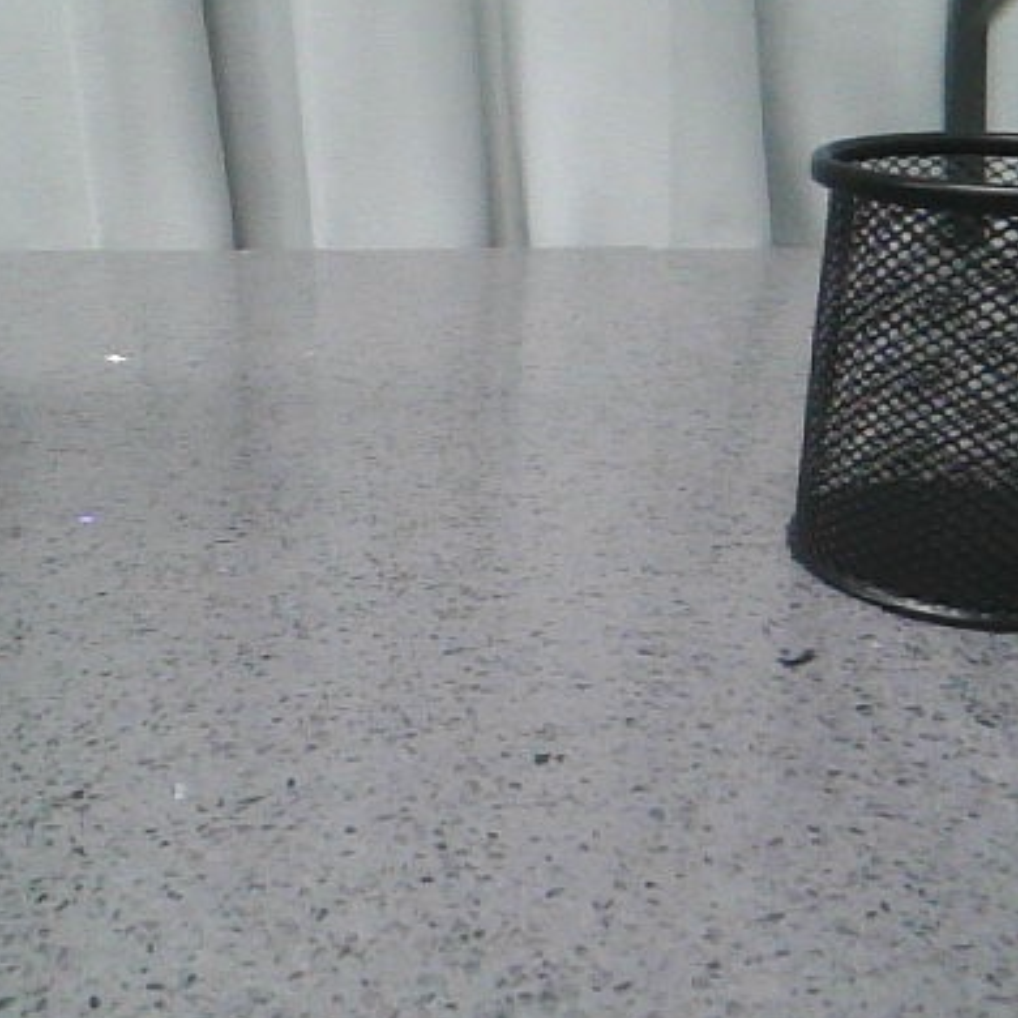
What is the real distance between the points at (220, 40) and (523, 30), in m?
0.16
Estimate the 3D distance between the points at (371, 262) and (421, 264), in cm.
2.6
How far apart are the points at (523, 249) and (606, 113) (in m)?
0.10
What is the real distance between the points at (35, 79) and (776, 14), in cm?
39.6
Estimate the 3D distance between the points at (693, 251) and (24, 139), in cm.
36.3
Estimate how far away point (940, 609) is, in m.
0.29
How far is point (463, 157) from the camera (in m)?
0.67
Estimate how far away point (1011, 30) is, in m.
0.64
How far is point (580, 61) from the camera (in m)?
0.64
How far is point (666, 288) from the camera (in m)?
0.68
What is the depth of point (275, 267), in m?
0.72
